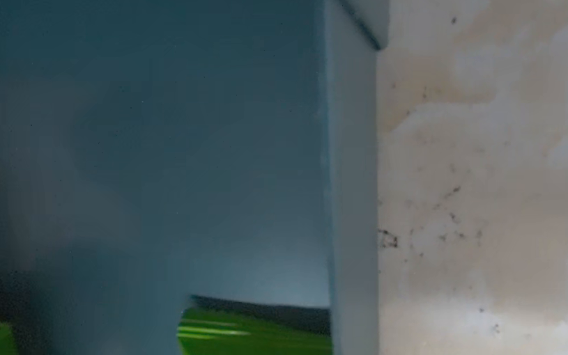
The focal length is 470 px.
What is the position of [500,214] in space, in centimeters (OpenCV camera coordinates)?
(5.6, 0.9, 11.4)

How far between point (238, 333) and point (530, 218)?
0.264 feet

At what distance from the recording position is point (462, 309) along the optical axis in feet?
0.393

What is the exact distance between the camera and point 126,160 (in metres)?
0.136

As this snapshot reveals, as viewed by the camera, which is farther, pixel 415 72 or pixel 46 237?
pixel 46 237

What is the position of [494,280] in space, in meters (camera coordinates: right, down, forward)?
(0.056, 0.025, 0.116)

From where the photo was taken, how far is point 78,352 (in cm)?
15.2

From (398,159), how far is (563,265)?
1.96 inches

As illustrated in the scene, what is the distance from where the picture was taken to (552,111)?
0.107 metres

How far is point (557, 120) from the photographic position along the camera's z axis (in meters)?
0.107

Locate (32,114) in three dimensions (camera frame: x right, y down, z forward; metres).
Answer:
(-0.066, -0.014, 0.143)

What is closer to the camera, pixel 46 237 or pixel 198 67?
pixel 198 67

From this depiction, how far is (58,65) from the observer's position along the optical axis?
13.8cm

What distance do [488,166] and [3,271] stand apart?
144mm

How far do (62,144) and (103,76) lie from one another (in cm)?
2.2

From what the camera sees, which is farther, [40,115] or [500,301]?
[40,115]

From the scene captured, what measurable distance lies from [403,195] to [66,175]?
0.306 ft

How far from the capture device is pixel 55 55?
13.8 centimetres

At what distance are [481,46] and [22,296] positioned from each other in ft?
0.484

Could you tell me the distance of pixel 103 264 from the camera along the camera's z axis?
5.63 inches

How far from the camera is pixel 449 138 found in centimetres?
11.6
